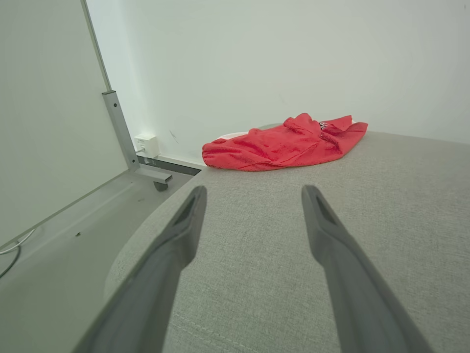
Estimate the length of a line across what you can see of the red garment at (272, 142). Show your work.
Actual span ≈ 30.7 cm
Edge pixels: (202, 151), (365, 132)
Apparent span = √((365 − 202)² + (151 − 132)²) = 164 px
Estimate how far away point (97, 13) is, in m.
0.737
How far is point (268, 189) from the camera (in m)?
0.335
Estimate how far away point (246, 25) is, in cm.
66.7
